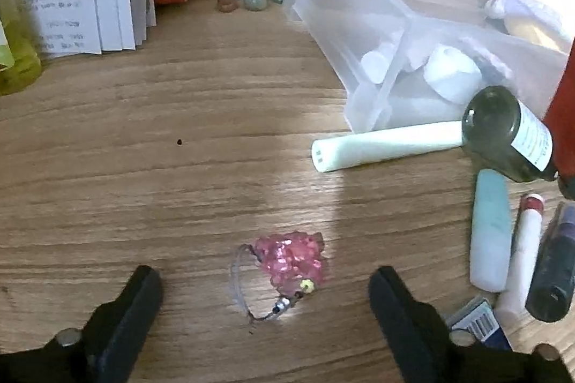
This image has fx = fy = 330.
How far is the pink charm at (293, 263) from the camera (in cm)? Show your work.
Physical span ≈ 2.7 cm
Edge pixels: (261, 269), (326, 259)
Span in the image = √((326 − 261)² + (269 − 259)²) = 66 px
Depth = focal length × physical span / span in the image = 330 × 2.7 / 66 = 13.5 cm
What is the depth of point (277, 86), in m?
0.194
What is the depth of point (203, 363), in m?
0.106
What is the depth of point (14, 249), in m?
0.120
